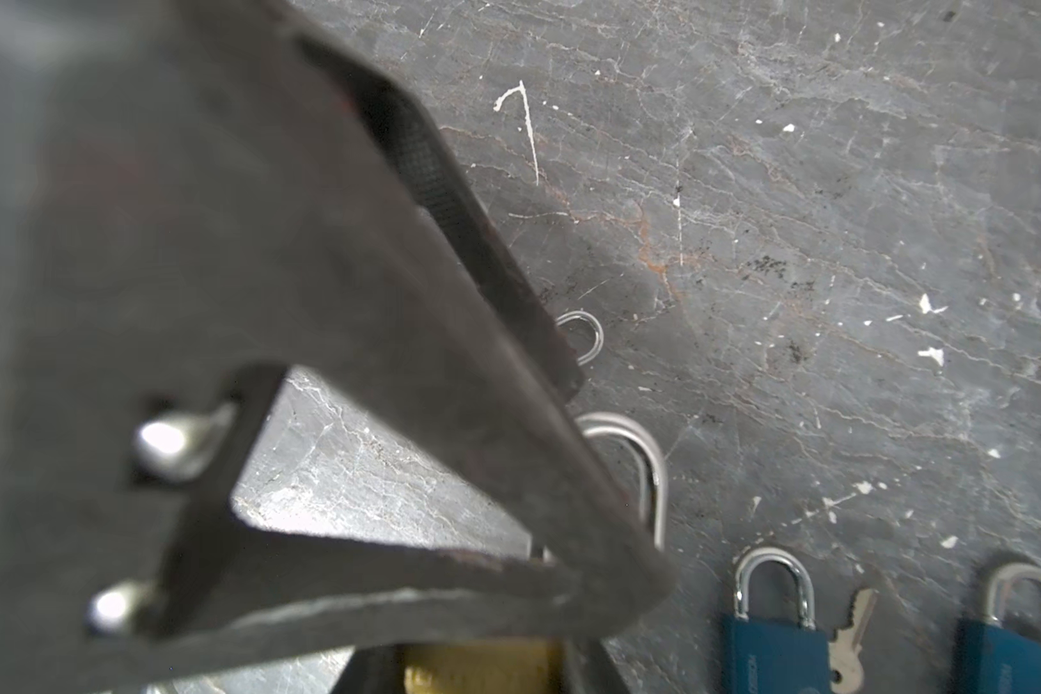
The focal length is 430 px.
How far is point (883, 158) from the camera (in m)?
0.23
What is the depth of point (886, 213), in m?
0.23
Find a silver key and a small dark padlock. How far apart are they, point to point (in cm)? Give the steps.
Silver key: at (845, 646), depth ≈ 17.9 cm
Small dark padlock: at (777, 670), depth ≈ 16.8 cm
Difference across the image ≈ 3.7 cm
Depth difference = 17.9 - 16.8 = 1.1 cm
Distance = √(difference across the image² + depth difference²) = √(3.7² + 1.1²) = 3.9 cm
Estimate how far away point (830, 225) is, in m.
0.23
